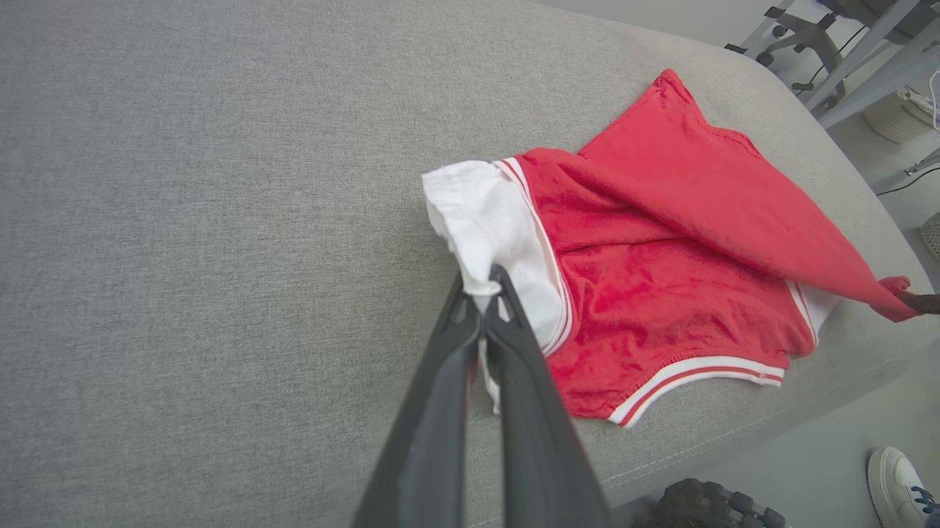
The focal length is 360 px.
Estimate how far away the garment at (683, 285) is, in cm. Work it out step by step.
Actual size ~ 20.9 cm
Endpoints: (613, 122), (723, 376)
Size in the image = sqrt((723 - 613)**2 + (376 - 122)**2) = 277 px
Depth = focal length * actual size / size in the image = 360 * 20.9 / 277 = 27.2 cm
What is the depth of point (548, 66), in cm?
32.9
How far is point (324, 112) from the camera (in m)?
0.228
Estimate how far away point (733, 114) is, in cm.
41.6
